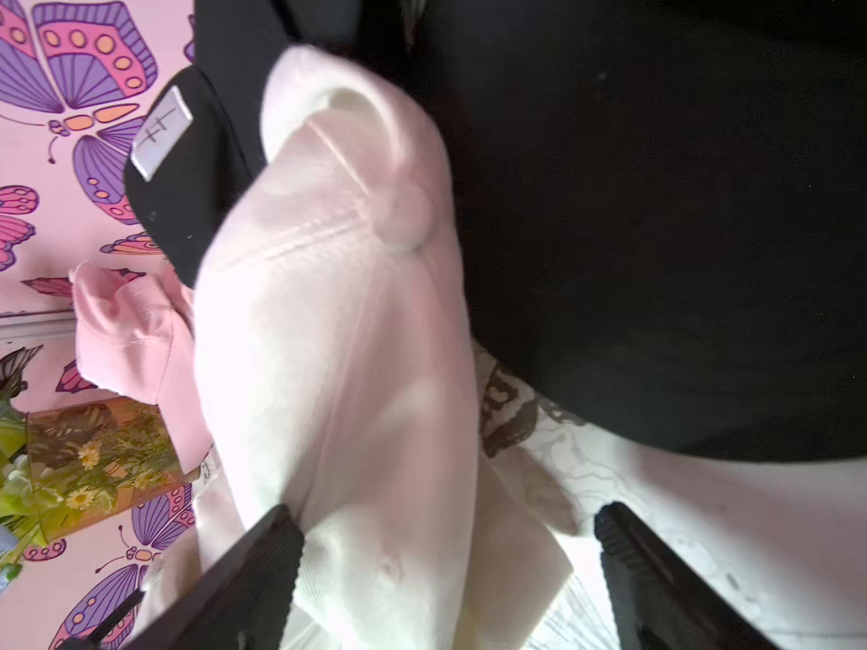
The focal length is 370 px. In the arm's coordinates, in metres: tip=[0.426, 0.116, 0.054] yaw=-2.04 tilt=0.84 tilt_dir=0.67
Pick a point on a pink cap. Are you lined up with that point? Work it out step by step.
Pink cap: pixel (135, 346)
Going straight down, the gripper lands at: (448, 527)
Error right in the picture: about -0.369 m
Error up in the picture: about -0.010 m (measured parallel to the ground, though from here the point appears above the landing spot)
Picture right, in the arm's axes = (cos(yaw), sin(yaw)) = (cos(-2.04), sin(-2.04)) = (-0.452, -0.892)
Picture up, in the arm's axes = (-sin(yaw), cos(yaw)) = (0.892, -0.452)
Move = error right * picture right + error up * picture up = -0.369 * (-0.452, -0.892) + (-0.010) * (0.892, -0.452) = (0.158, 0.334) m
New position = tip + move = (0.426, 0.116) + (0.158, 0.334) = (0.584, 0.450) m
Distance to move = sqrt(0.158^2 + 0.334^2) = 0.369 m
Lined up (within 0.02 m)? 0.369 >= 0.02, so no
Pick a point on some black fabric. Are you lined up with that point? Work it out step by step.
Black fabric: pixel (713, 166)
Going straight down, the gripper lands at: (448, 527)
Error right in the picture: about 0.045 m
Error up in the picture: about 0.082 m
Picture right, in the arm's axes = (cos(yaw), sin(yaw)) = (cos(-2.04), sin(-2.04)) = (-0.452, -0.892)
Picture up, in the arm's axes = (-sin(yaw), cos(yaw)) = (0.892, -0.452)
Move = error right * picture right + error up * picture up = 0.045 * (-0.452, -0.892) + 0.082 * (0.892, -0.452) = (0.053, -0.077) m
New position = tip + move = (0.426, 0.116) + (0.053, -0.077) = (0.479, 0.039) m
Distance to move = sqrt(0.053^2 + (-0.077)^2) = 0.093 m
Lined up (within 0.02 m)? 0.093 >= 0.02, so no
